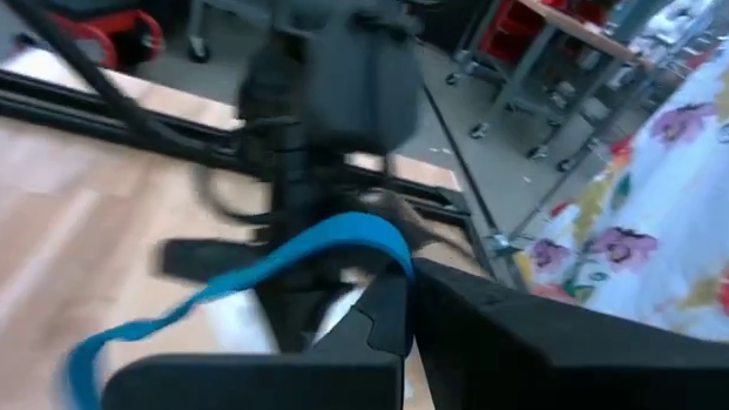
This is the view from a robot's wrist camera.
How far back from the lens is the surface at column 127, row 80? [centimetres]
Approximately 61.6 cm.
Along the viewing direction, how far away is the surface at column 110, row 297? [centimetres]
35.8 cm or so.
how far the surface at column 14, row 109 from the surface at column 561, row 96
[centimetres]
Straight line: 375.2 cm.
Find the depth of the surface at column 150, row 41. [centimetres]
209.3 cm.
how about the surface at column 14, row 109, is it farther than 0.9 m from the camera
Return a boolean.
False
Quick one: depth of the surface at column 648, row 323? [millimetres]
It's roughly 1073 mm from the lens.
